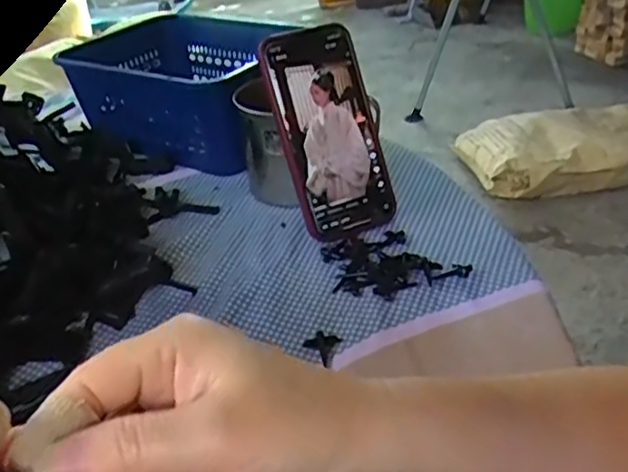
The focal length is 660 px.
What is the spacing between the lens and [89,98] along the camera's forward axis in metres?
0.711

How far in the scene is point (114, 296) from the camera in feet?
1.504

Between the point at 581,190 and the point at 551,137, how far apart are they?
194mm

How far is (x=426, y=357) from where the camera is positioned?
0.408 meters

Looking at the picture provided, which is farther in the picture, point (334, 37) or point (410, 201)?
point (410, 201)

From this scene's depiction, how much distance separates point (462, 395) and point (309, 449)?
0.235 ft

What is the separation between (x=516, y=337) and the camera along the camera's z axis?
42.4cm

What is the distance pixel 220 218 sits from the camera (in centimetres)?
56.5

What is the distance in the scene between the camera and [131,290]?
0.463 metres

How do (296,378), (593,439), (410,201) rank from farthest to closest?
(410,201)
(593,439)
(296,378)

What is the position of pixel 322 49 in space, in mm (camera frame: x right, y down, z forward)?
(7, -146, 522)

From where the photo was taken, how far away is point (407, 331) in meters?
0.420

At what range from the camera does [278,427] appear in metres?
0.209

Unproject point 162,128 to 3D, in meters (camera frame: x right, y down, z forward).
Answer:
(-0.147, -0.105, 0.647)

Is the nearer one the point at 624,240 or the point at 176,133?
the point at 176,133

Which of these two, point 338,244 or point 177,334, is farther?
point 338,244

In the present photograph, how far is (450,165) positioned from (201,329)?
2.577m

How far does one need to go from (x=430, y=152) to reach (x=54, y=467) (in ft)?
8.617

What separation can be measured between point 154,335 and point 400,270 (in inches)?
10.72

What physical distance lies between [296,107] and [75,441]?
355 mm

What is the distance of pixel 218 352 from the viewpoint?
22.2 centimetres

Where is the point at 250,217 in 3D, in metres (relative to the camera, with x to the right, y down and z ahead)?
(-0.054, -0.016, 0.565)

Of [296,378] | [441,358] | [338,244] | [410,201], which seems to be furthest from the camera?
[410,201]
